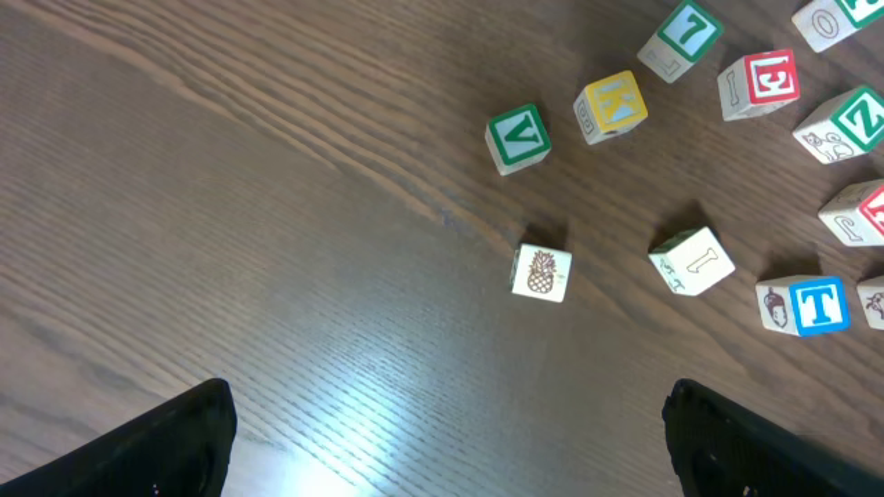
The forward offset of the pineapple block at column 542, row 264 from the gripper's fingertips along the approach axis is 161 mm.
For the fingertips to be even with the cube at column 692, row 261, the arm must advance 159 mm.
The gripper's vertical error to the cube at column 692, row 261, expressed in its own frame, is 48 mm down.
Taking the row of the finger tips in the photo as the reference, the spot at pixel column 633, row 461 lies below it.
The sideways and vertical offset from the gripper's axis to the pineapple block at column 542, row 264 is 57 mm to the right and 51 mm down.
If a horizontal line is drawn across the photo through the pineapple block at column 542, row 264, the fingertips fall below it.
